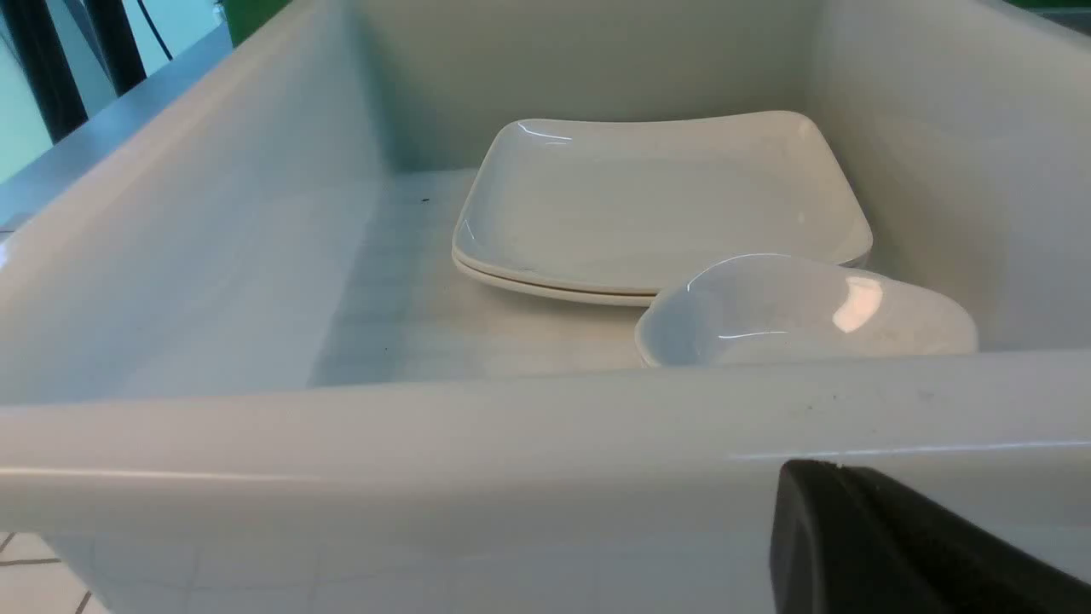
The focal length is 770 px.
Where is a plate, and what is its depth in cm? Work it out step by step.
Pixel: (611, 205)
Edge pixels: (463, 211), (855, 198)
Size in the image = √((855 − 463)² + (211 − 198)²) = 392 px
Actual size ≈ 22.9 cm
Depth = focal length × actual size / size in the image = 770 × 22.9 / 392 = 45.0 cm
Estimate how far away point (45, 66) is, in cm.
82.8
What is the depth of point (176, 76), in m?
0.891
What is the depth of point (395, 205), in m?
0.555
